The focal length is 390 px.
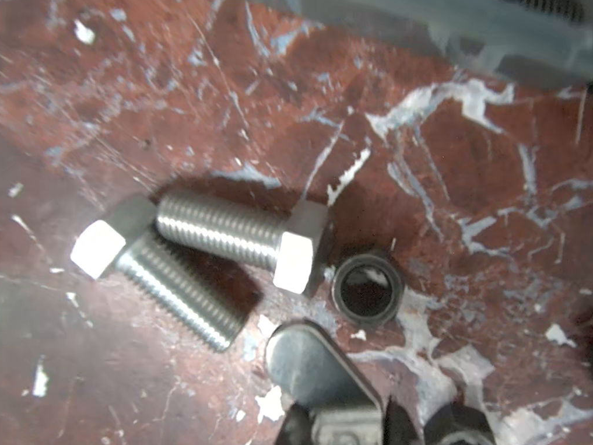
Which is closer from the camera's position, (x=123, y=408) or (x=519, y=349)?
(x=519, y=349)

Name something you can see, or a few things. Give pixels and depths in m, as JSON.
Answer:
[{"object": "silver wing nut", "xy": [312, 371], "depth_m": 0.090}]

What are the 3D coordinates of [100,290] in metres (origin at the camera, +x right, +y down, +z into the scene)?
(-0.065, 0.021, 0.145)

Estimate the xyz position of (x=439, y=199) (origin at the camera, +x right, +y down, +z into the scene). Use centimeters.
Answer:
(4.4, -0.7, 11.6)

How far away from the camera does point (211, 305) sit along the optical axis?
4.84 inches

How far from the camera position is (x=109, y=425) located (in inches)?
6.02

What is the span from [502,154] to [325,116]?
5.4 cm

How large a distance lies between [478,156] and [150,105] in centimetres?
10.3

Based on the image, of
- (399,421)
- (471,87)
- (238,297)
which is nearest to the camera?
(399,421)

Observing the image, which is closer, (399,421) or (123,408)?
(399,421)

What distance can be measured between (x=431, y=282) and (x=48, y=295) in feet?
0.425

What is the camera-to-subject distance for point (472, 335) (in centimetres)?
12.1

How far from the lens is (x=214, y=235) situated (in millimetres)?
115

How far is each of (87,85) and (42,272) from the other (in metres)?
0.062

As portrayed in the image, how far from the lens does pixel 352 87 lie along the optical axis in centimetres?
11.6

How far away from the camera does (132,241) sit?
0.386ft

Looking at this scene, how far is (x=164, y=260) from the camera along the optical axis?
0.121 meters

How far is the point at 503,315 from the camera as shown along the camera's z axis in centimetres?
11.8
